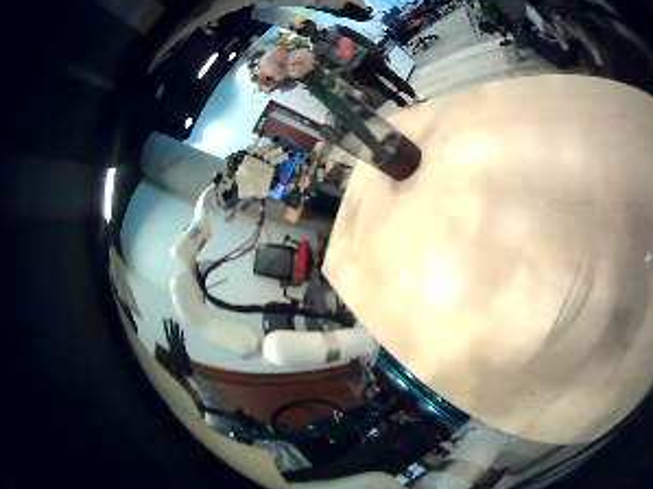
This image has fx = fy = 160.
From where this photo was taken, how far away is the vase at pixel (378, 138) (centimeters)?
Estimated at 30.1 centimeters.
Guess how far the broad pale table at pixel (505, 273) is from the lens. Report lengths in centimeters.
Around 14.5 centimeters.
Is it the case that point (381, 356) is closer to the camera than point (435, 332)? True or false?
False.
Depth of point (381, 330) from the viewer (centimeters)?
That's 39.7 centimeters.
I need to know: is point (492, 343) nearer the camera than point (446, 291) is? True or false?
True.
Tell me if point (381, 212) is nearer to the camera than 20 centimeters. True or false?
False.
distance from camera to point (523, 127) (centimeters)?
Close to 9.4 centimeters.
